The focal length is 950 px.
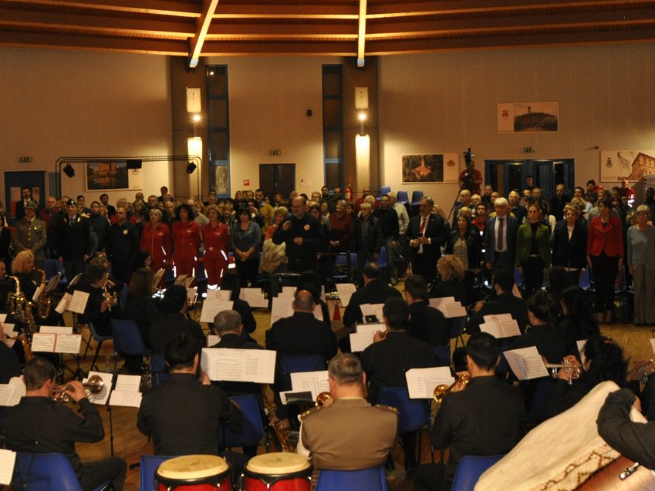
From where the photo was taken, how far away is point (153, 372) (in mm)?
7860

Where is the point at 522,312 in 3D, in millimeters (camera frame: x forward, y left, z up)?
(8278, -1709, -587)

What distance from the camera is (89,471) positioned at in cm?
569

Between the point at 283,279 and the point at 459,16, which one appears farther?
the point at 459,16

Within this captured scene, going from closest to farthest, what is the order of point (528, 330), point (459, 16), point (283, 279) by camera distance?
1. point (528, 330)
2. point (283, 279)
3. point (459, 16)

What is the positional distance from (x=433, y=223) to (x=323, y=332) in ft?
22.1

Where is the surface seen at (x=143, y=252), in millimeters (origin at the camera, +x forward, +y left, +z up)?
(12705, 2425, -90)

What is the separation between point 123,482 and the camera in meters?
6.15

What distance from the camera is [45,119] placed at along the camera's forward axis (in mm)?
21151

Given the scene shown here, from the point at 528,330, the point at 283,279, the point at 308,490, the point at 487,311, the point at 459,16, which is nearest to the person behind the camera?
the point at 308,490

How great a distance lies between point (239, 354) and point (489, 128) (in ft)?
56.4

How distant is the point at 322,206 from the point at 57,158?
8180 millimetres

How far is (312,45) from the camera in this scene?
22450mm

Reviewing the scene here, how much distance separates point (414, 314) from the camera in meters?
8.17

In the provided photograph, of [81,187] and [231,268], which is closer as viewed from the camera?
[231,268]

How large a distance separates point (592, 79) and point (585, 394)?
58.8ft

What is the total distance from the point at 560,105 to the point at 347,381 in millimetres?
18021

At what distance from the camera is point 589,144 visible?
21925mm

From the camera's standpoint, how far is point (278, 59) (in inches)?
901

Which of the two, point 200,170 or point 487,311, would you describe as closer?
point 487,311

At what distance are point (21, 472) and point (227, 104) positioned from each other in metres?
18.1

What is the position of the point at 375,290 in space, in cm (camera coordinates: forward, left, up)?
(868, -44, -41)

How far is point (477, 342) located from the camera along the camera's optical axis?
5.35 m
